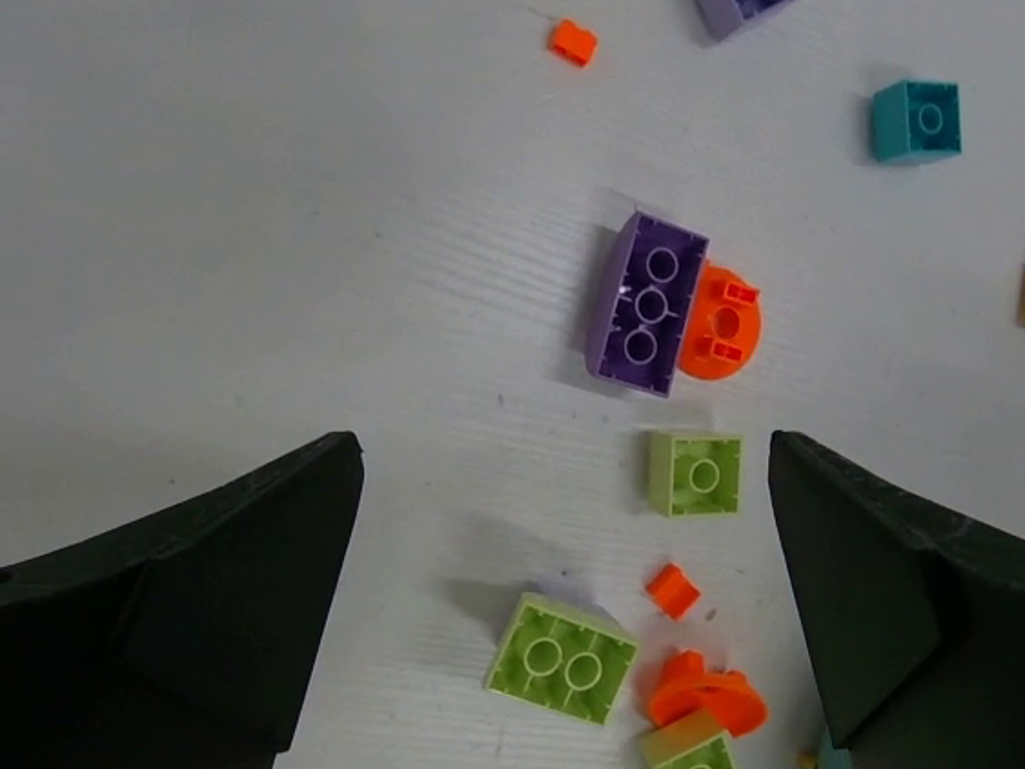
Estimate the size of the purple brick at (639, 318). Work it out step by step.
Real size ~ 6.2 cm
Endpoints: (623, 383), (665, 223)
Size in pixels = sqrt((665 - 623)**2 + (383 - 223)**2) = 165 px
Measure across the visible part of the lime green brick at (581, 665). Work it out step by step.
Real size ~ 4.5 cm
Endpoints: (505, 637), (624, 682)
Size in pixels = sqrt((624 - 505)**2 + (682 - 637)**2) = 127 px
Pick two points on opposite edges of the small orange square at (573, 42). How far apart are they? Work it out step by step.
Real size ~ 1.7 cm
Endpoints: (553, 31), (593, 53)
Size in pixels = sqrt((593 - 553)**2 + (53 - 31)**2) = 46 px
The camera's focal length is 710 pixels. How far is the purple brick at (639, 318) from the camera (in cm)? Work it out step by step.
Distance from the camera = focal length * real size / size in pixels = 710 * 6.2 / 165 = 26.7 cm
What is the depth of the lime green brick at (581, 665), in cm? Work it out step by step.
Distance from the camera = focal length * real size / size in pixels = 710 * 4.5 / 127 = 25.2 cm
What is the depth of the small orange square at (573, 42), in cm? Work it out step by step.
Distance from the camera = focal length * real size / size in pixels = 710 * 1.7 / 46 = 26.2 cm
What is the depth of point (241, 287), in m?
0.238
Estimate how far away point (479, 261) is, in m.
0.265
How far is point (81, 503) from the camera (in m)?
0.224
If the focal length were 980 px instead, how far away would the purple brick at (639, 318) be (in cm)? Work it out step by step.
Distance from the camera = focal length * real size / size in pixels = 980 * 6.2 / 165 = 36.8 cm
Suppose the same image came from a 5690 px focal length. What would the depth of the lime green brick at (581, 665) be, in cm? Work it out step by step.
Distance from the camera = focal length * real size / size in pixels = 5690 * 4.5 / 127 = 201.6 cm
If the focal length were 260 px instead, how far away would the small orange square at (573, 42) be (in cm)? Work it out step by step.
Distance from the camera = focal length * real size / size in pixels = 260 * 1.7 / 46 = 9.6 cm
